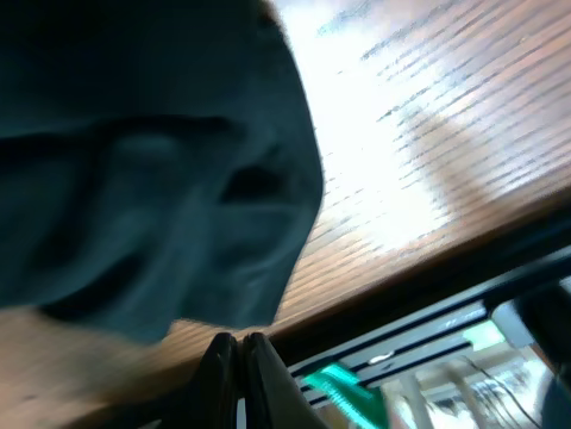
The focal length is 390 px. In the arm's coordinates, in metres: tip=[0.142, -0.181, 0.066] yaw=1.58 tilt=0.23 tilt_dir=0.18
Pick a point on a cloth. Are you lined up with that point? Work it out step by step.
Cloth: pixel (91, 176)
Spot straight below the gripper: (231, 187)
Gap right in the picture ≈ -0.051 m
Gap up in the picture ≈ 0.008 m
Picture right, in the arm's axes = (cos(yaw), sin(yaw)) = (cos(1.58), sin(1.58)) = (-0.009, 1.000)
Picture up, in the arm's axes = (-sin(yaw), cos(yaw)) = (-1.000, -0.009)
Move = gap right × picture right + gap up × picture up = -0.051 × (-0.009, 1.000) + 0.008 × (-1.000, -0.009) = (-0.008, -0.051) m
New position = tip + move = (0.142, -0.181) + (-0.008, -0.051) = (0.134, -0.232) m
Length of the move = √((-0.008)² + (-0.051)²) = 0.052 m
Lined up (within 0.02 m)? 0.052 ≥ 0.02, so no
